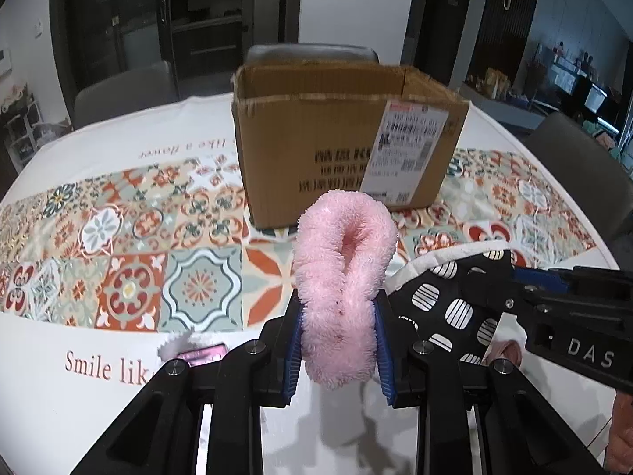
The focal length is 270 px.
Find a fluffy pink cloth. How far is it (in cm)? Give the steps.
Position in the image: (342, 281)
Endpoints: (294, 280), (375, 295)
Span in the image = √((375 - 294)² + (295 - 280)²) = 82 px
Physical span ≈ 3.4 cm
Distance = focal length · physical span / span in the image = 270 · 3.4 / 82 = 11.2 cm
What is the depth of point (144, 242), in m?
0.264
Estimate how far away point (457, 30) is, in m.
2.046
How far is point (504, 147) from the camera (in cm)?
51.7
